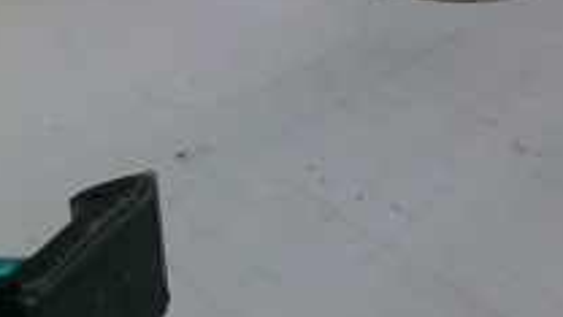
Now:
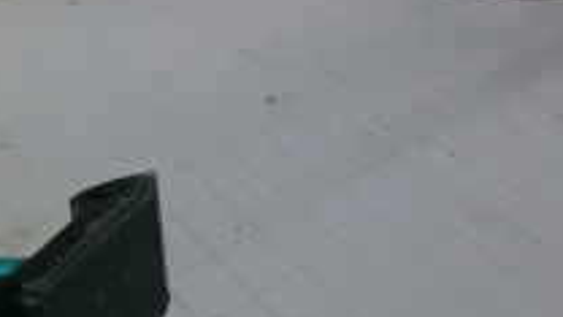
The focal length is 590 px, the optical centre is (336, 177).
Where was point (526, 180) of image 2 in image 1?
[484, 235]
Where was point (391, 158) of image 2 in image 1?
[325, 221]
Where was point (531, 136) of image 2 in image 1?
[487, 176]
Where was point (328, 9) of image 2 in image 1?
[253, 31]
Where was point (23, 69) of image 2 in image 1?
out of view
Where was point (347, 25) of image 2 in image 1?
[274, 50]
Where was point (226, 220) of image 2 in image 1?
out of view
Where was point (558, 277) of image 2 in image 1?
out of view
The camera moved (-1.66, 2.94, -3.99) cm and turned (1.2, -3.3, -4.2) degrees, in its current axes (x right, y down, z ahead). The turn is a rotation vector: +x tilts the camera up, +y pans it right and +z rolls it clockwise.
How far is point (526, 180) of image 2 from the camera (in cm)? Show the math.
In image 1: (484, 235)
Lens distortion: small
Without the rotation = (484, 235) rotated by (-1.2, 3.3, 4.2) degrees = (516, 261)
Disparity in y = 261 - 180 = 81 px
Pixels from centre = 261 - 177 = 84 px
Depth = (focal length · move down - pixels from centre · move ahead) / disparity = (590 · 2.94 - 84 · (-3.99)) / 81 = (1734.6 - (-335.16)) / 81 = 2069.76 / 81 = 25.6 cm
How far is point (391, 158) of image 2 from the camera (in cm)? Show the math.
In image 1: (325, 221)
Lens distortion: small
Without the rotation = (325, 221) rotated by (-1.2, 3.3, 4.2) degrees = (355, 234)
Disparity in y = 234 - 158 = 76 px
Pixels from centre = 234 - 177 = 57 px
Depth = (focal length · move down - pixels from centre · move ahead) / disparity = (590 · 2.94 - 57 · (-3.99)) / 76 = (1734.6 - (-227.43)) / 76 = 1962.03 / 76 = 25.8 cm
